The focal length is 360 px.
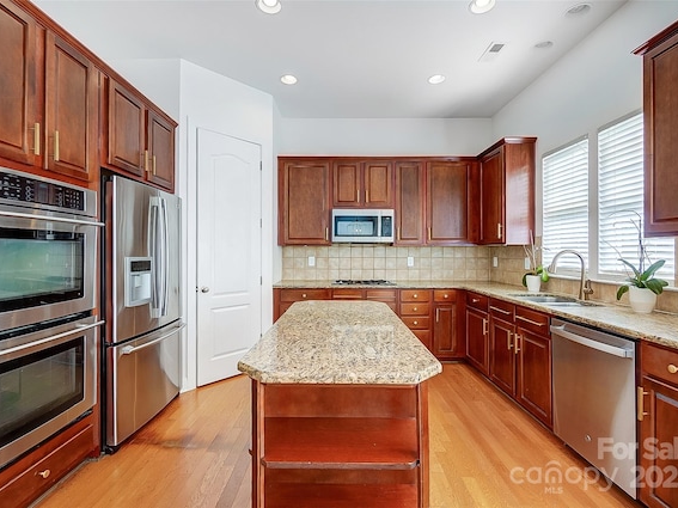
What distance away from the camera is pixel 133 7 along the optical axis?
2.53 m

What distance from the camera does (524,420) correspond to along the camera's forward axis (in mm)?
2715

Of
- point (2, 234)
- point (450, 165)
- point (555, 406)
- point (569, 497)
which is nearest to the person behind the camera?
point (2, 234)

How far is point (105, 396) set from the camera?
220 centimetres

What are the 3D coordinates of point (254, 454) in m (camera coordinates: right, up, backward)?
(-0.27, -0.63, -1.14)

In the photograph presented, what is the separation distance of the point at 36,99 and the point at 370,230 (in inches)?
124

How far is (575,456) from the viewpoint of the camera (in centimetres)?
223

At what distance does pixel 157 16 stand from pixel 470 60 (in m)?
2.51

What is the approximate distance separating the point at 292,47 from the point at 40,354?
107 inches

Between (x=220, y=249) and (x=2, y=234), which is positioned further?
(x=220, y=249)

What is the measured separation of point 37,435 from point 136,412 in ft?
2.43

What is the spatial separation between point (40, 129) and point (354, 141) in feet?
11.4

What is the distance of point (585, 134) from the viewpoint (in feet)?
9.48

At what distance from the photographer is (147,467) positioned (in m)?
2.11

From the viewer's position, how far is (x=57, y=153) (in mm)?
1842

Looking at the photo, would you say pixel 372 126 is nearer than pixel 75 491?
No

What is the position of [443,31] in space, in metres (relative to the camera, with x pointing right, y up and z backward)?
(0.79, 1.68, -2.76)

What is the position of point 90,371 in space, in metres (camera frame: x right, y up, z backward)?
(-1.42, -0.67, -2.07)

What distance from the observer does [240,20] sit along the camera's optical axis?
266 cm

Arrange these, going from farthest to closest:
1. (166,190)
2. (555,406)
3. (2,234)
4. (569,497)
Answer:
(166,190) → (555,406) → (569,497) → (2,234)

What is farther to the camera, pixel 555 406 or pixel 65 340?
pixel 555 406

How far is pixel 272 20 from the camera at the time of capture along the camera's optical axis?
266 centimetres

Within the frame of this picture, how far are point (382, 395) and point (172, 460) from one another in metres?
1.53
